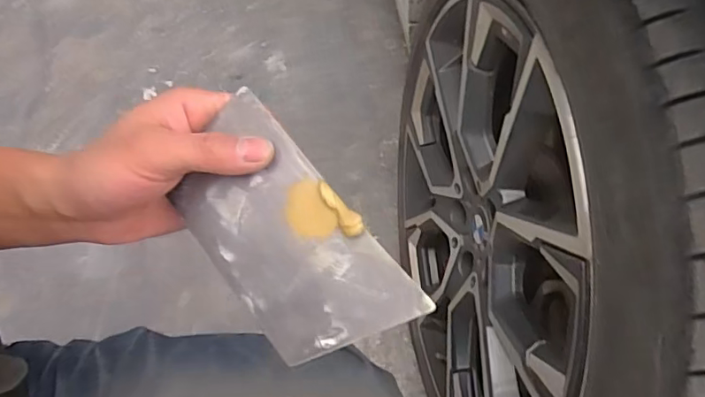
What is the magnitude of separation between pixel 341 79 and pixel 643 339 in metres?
0.96

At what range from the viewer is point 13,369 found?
1.353 feet

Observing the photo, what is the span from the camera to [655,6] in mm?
320

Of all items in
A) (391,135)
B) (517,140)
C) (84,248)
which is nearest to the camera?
(517,140)

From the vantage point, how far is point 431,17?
26.20 inches

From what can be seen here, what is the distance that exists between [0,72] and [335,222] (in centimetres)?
119.7

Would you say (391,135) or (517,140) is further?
(391,135)

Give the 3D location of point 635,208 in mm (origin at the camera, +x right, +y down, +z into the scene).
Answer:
(160, 6, 308)

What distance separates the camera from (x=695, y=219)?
29.0 centimetres

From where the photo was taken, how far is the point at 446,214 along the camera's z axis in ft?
2.23

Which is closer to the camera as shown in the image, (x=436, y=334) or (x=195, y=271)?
(x=436, y=334)

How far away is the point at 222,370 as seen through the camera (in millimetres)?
471

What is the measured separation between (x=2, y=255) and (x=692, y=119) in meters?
0.97

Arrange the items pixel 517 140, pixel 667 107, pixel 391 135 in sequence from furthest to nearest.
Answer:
pixel 391 135 > pixel 517 140 > pixel 667 107

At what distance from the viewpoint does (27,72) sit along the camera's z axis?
3.781 feet

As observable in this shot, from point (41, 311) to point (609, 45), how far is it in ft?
2.91

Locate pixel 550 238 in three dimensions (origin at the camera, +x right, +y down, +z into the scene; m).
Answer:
(0.146, 0.029, 0.402)

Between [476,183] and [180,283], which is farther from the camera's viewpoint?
[180,283]

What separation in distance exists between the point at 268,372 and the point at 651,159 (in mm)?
339

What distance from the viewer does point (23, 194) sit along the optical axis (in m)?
0.29

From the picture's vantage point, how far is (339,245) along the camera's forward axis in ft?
0.82

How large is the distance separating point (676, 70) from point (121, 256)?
0.83m

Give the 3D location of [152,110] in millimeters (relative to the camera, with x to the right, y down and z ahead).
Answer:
(-101, -44, 274)
